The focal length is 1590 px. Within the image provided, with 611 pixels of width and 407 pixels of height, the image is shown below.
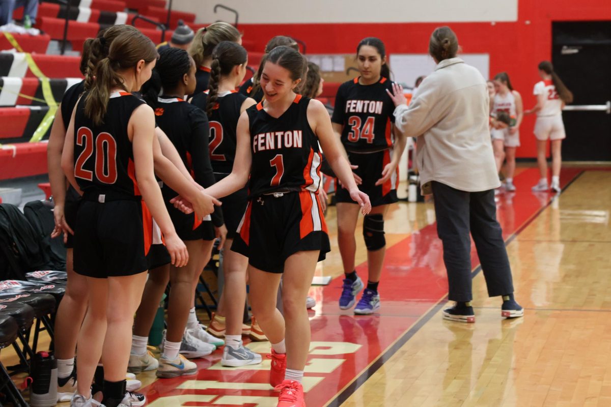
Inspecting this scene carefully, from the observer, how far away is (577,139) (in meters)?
27.8

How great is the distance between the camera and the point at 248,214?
6626mm

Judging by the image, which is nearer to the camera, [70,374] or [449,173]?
[70,374]

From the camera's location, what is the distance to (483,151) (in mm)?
9222

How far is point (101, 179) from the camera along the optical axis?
5928mm

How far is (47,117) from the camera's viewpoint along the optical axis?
14.7 meters

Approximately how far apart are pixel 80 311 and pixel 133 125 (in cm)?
118

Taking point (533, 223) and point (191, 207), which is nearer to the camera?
point (191, 207)

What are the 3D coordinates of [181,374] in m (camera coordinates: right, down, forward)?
(-0.59, 0.82, 7.60)

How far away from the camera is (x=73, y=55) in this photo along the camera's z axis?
20.4 metres

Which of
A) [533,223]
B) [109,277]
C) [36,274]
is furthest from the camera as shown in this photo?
[533,223]

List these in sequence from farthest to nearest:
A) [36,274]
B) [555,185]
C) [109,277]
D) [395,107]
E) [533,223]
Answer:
1. [555,185]
2. [533,223]
3. [395,107]
4. [36,274]
5. [109,277]

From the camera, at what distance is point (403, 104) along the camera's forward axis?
363 inches

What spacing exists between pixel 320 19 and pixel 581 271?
17.9 m

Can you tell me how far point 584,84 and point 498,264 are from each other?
1876 cm

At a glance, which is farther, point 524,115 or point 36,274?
point 524,115

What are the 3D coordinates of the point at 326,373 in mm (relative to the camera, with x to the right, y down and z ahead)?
(101, 811, 7573)

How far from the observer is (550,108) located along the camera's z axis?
69.1 feet

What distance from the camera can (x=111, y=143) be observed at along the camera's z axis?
586 cm

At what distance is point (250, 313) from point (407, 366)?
2129mm

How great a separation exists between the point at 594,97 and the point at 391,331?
19.4m

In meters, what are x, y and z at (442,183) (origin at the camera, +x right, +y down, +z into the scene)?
(0.80, -0.11, 9.24)

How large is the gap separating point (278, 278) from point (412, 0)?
2214 centimetres
